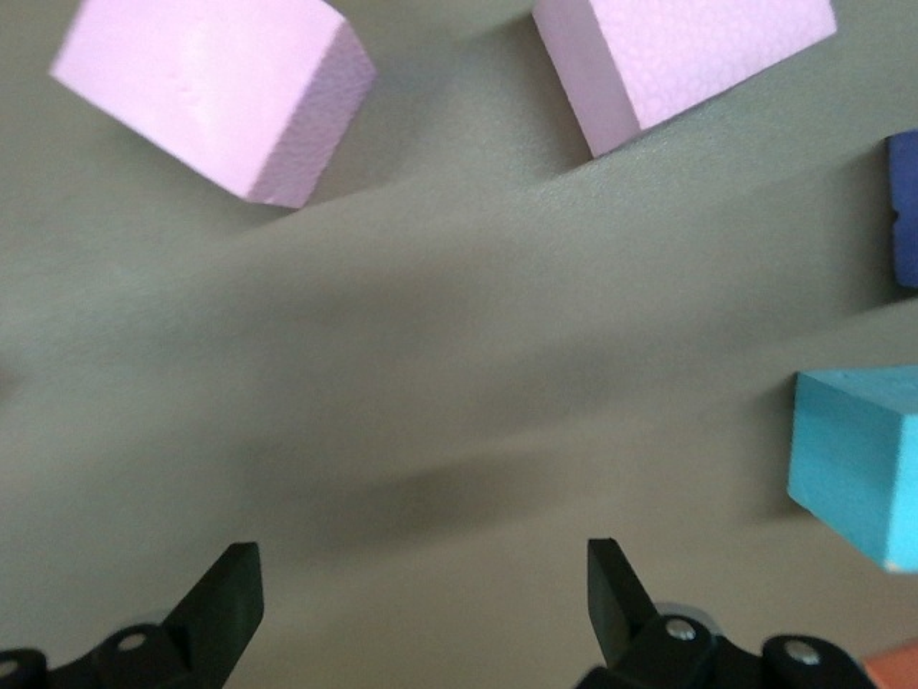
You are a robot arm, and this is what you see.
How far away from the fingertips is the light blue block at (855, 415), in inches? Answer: My estimate: 6.5 inches.
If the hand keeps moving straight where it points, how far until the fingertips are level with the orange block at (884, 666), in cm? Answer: 8.6 centimetres.
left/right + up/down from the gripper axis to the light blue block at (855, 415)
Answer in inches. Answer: It's 6.2 inches to the right and 1.2 inches up in the gripper's frame.
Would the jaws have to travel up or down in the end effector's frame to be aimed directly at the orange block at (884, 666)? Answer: For pointing at the orange block at (884, 666), the required vertical shift in the gripper's own frame is down.
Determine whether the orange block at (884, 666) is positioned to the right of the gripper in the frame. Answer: yes
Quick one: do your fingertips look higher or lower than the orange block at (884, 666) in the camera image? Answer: In the camera image, the fingertips appear higher than the orange block at (884, 666).
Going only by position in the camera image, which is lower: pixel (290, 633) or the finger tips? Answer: In the camera image, pixel (290, 633) appears lower than the finger tips.
